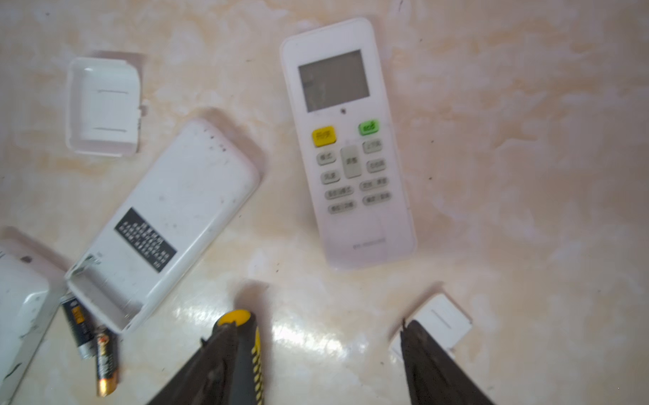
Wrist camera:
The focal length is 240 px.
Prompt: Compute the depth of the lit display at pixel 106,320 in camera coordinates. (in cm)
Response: I can't spot any lit display.

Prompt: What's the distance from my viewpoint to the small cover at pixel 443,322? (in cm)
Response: ~15.8cm

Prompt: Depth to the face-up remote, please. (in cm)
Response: ~13.8cm

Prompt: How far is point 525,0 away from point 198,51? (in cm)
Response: ~20.5cm

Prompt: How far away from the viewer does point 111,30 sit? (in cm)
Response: ~15.0cm

